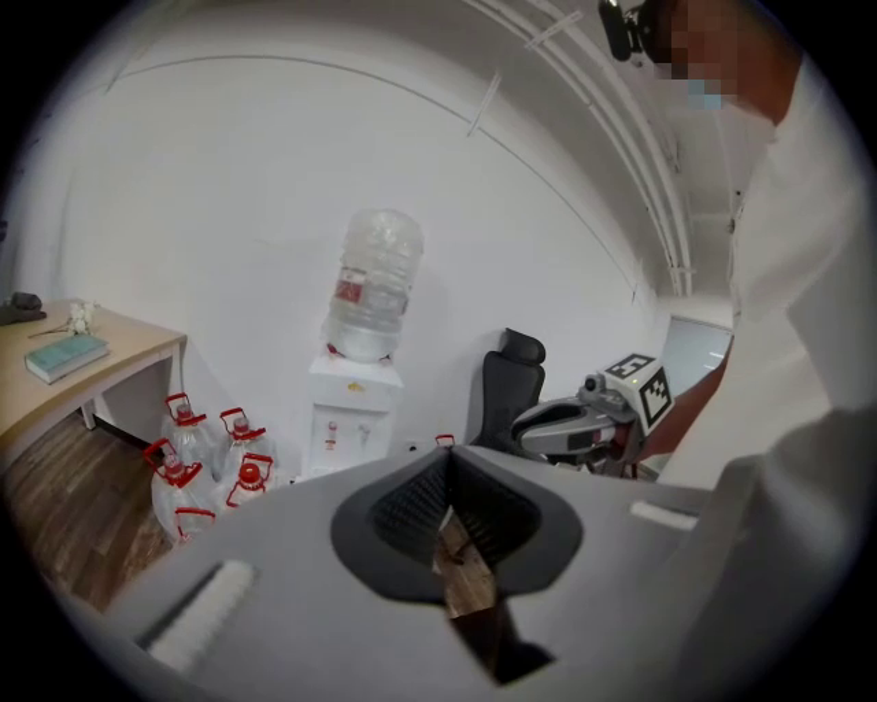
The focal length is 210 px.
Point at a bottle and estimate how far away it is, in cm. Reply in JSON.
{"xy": [385, 241], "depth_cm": 56.1}
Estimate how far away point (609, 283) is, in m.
1.530
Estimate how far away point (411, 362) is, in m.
0.959
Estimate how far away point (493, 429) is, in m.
1.003
